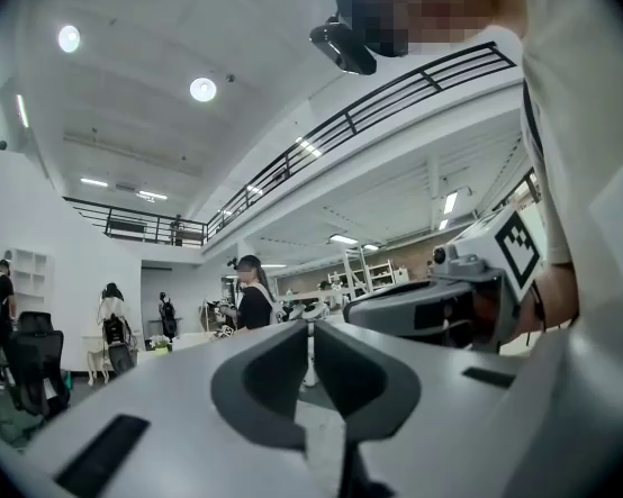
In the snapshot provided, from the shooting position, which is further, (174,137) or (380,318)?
(174,137)

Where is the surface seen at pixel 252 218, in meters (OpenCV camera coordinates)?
(-1.111, -0.564, 3.050)

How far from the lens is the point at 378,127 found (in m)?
1.622

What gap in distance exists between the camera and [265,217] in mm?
2836

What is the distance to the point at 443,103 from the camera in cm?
113.9

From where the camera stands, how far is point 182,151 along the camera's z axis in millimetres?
3767

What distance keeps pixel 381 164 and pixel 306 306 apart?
7.351ft

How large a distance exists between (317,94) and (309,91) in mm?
220

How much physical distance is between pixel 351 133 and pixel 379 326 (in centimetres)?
271.4

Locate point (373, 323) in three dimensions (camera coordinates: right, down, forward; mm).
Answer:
(41, 49, 103)

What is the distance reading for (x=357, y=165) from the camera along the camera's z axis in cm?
187.9

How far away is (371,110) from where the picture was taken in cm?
195.9

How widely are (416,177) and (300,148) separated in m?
2.078

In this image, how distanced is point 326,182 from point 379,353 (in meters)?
2.278

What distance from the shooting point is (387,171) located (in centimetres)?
185.2

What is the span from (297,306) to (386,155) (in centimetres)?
247.8

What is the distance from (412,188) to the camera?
2768 millimetres

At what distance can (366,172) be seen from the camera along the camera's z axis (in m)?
1.827

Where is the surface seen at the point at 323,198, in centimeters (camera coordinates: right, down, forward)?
(16.5, -70.9, 229.7)
